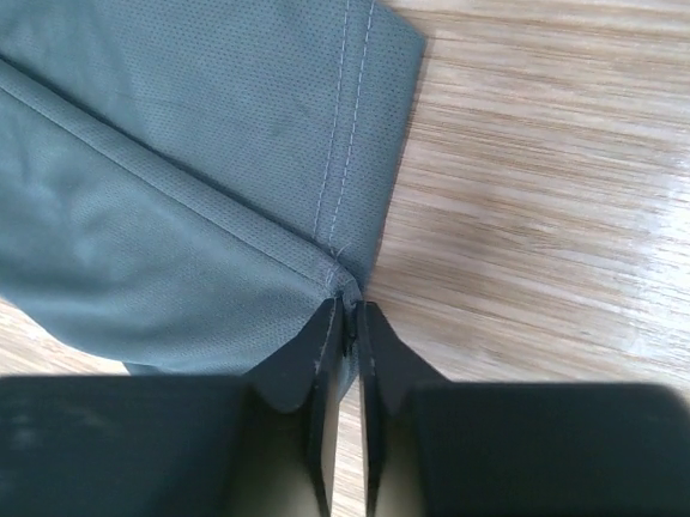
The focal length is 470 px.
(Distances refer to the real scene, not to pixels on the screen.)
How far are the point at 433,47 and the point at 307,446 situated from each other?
10.3 centimetres

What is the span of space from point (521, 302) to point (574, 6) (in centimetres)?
7.7

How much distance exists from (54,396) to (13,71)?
18.7 centimetres

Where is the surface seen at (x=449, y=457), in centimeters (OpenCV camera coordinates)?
(0.7, 1.4, 3.3)

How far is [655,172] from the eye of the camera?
11.2cm

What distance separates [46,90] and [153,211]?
0.060 metres

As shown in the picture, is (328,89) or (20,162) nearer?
(328,89)

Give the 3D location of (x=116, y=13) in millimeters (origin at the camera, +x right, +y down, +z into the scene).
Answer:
(-73, -78, 149)

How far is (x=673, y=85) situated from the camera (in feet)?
0.345

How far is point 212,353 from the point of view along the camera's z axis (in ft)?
0.569

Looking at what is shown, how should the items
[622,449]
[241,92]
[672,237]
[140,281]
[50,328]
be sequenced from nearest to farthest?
[622,449], [672,237], [241,92], [140,281], [50,328]

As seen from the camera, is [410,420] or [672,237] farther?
[672,237]

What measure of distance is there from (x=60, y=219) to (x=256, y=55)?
0.352ft

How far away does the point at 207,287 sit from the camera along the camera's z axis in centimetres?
16.8

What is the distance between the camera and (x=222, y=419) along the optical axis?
0.038m

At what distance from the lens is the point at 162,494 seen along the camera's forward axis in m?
0.030

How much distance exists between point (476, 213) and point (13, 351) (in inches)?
9.48

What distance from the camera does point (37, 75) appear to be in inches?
6.77

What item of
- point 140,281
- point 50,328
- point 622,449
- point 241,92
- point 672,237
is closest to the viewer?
point 622,449

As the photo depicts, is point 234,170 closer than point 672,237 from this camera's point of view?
No

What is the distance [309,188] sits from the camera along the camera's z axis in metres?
0.146

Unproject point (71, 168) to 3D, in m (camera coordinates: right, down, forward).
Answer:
(-0.101, -0.033, 0.174)

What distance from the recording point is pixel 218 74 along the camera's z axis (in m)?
0.144
